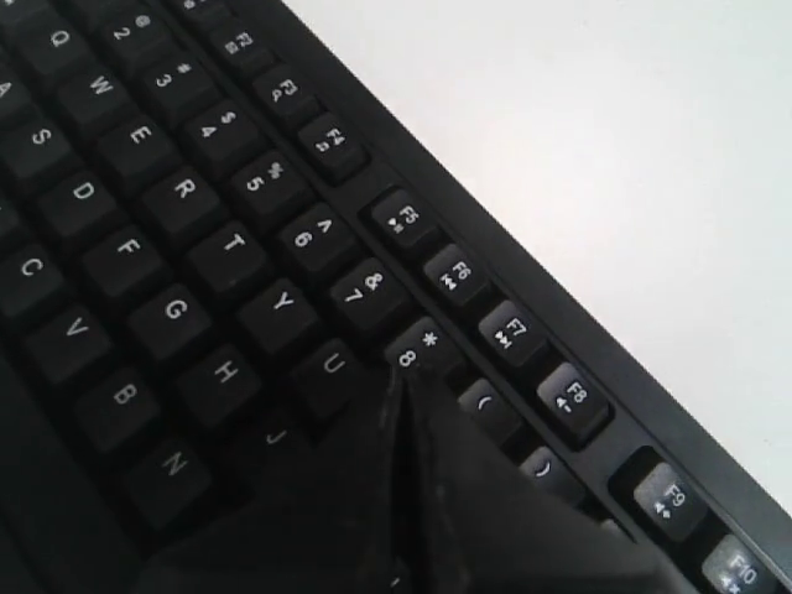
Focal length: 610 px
1. How far apart are the fingertips and the keyboard at (232, 238)? No need to be exact.
62 mm
